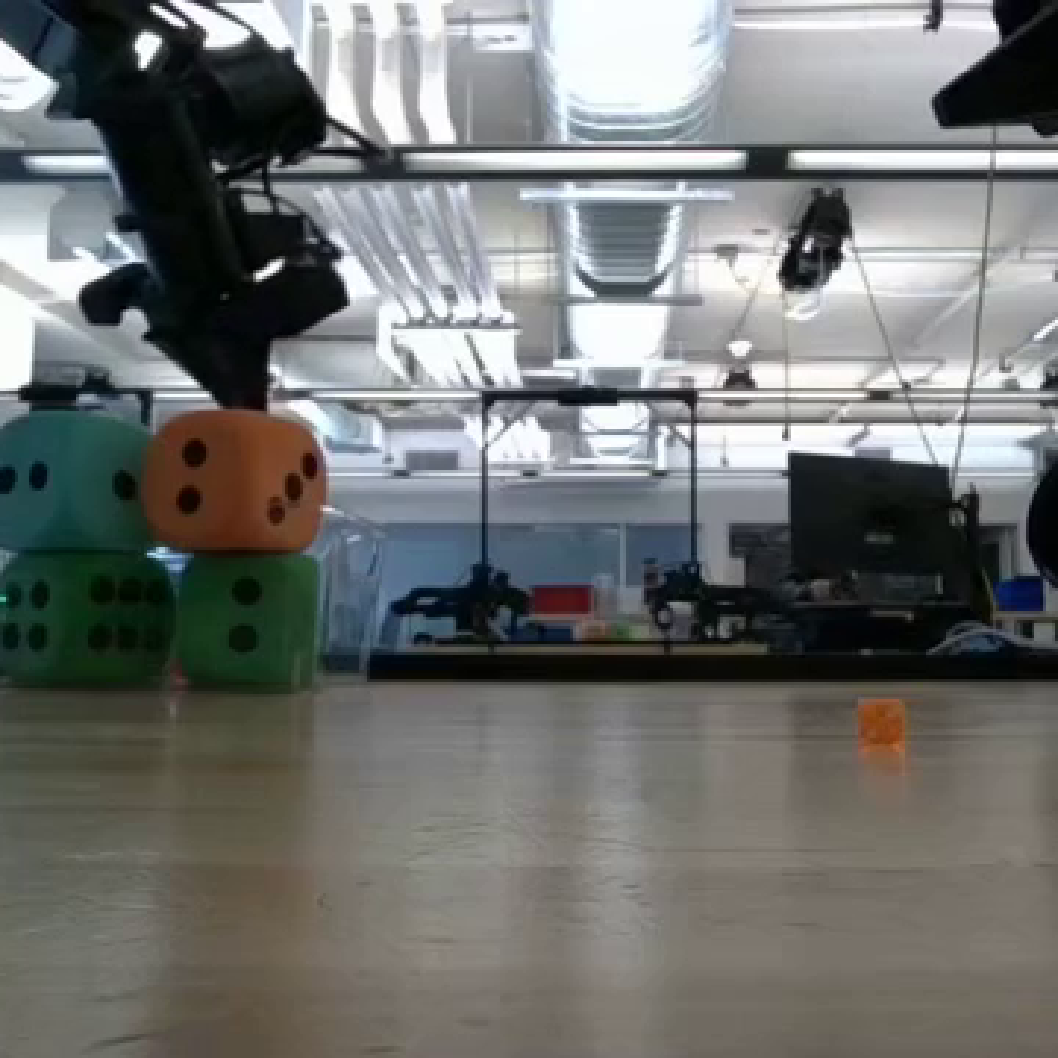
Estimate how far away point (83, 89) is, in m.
0.518
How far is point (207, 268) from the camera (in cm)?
58.4
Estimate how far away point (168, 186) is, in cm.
55.5
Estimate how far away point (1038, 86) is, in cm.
30.1
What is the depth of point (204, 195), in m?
0.570
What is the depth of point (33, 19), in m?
0.518
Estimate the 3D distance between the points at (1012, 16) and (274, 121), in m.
0.422
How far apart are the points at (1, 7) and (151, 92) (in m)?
0.083
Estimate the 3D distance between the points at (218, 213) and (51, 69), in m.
0.116
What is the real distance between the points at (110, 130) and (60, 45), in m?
0.051
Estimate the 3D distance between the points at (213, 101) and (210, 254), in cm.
8.9
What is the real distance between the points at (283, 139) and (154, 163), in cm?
8.9
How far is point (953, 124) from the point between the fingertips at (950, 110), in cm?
0.5
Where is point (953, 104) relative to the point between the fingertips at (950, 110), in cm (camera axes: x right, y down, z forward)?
-0.1, 0.0, -0.5
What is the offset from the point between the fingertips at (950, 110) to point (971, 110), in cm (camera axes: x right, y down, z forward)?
0.5, 0.2, -0.5
